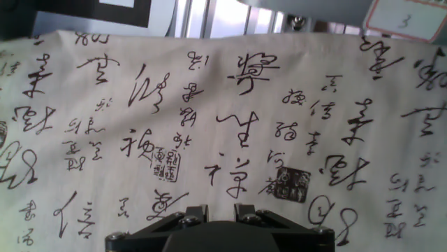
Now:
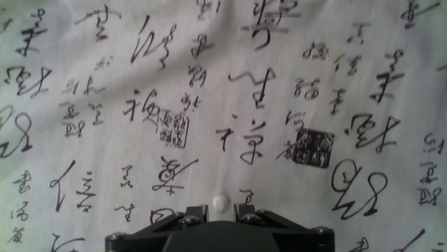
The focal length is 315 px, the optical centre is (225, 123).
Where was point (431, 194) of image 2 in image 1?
[396, 228]
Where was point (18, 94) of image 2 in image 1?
[24, 130]
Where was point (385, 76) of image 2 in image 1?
[355, 121]
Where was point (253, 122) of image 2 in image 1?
[238, 160]
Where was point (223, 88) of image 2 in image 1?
[211, 128]
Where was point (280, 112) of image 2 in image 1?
[262, 151]
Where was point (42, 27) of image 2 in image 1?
[47, 71]
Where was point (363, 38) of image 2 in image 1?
[336, 87]
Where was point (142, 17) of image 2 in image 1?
[139, 65]
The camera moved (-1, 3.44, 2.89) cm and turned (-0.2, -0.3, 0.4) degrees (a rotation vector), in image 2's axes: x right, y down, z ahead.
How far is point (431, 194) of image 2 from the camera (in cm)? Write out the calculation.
Same point in image 1: (396, 228)
Lens distortion: small
With the camera's turn undone = (396, 228) rotated by (0.2, 0.3, -0.4) degrees = (399, 226)
Shift in x = 399 - 431 = -32 px
Pixels from centre = 399 - 225 = 174 px
Depth = (focal length * move right - pixels from centre * move ahead) / shift = (315 * (-1) - 174 * 2.89) / (-32) = (-315 - 502.86) / (-32) = -817.86 / (-32) = 25.6 cm
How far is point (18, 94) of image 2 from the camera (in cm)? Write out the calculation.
Same point in image 1: (24, 130)
Lens distortion: small
With the camera's turn undone = (24, 130) rotated by (0.2, 0.3, -0.4) degrees = (26, 130)
Shift in y = 130 - 94 = 36 px
Pixels from centre = 130 - 123 = 7 px
Depth = (focal length * move down - pixels from centre * move ahead) / shift = (315 * 3.44 - 7 * 2.89) / 36 = (1083.6 - 20.23) / 36 = 1063.37 / 36 = 29.5 cm
